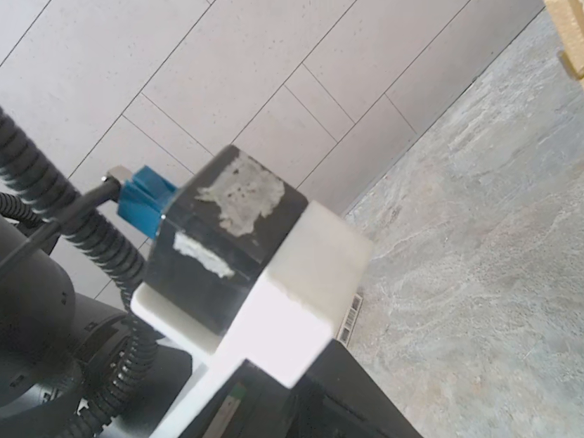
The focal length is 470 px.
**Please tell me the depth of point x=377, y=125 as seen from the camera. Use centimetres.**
73.3 cm

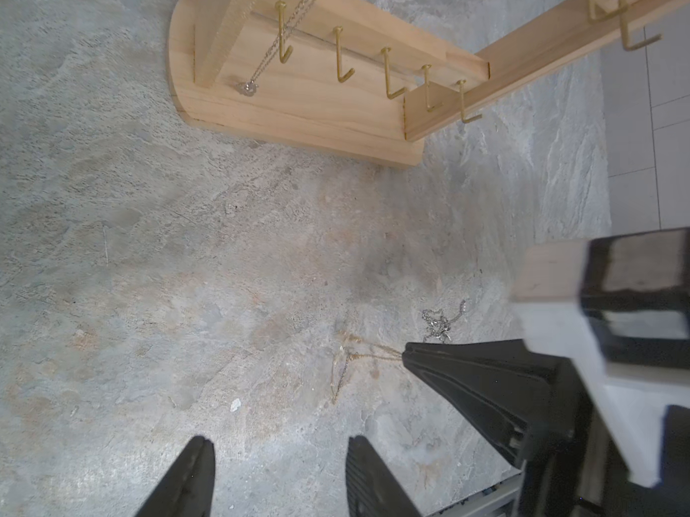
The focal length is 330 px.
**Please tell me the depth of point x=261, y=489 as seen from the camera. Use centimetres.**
23.7 cm

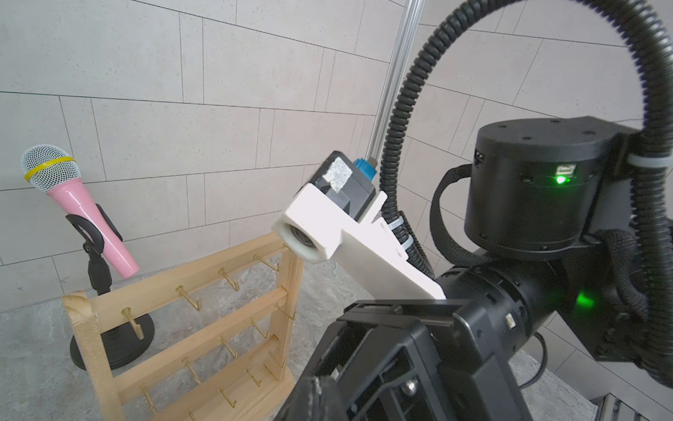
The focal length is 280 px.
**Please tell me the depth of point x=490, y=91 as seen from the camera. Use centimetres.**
67.7 cm

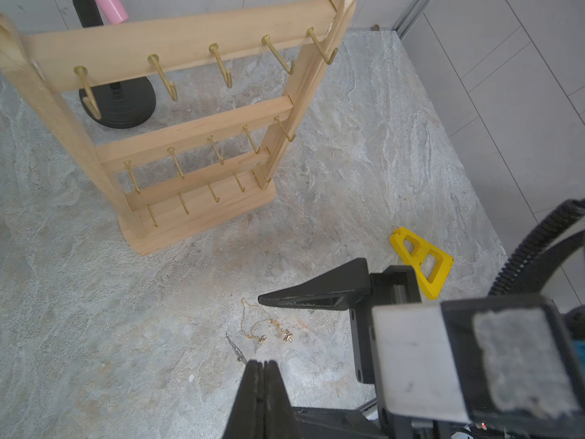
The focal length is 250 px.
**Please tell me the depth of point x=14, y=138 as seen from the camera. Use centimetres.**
31.6 cm

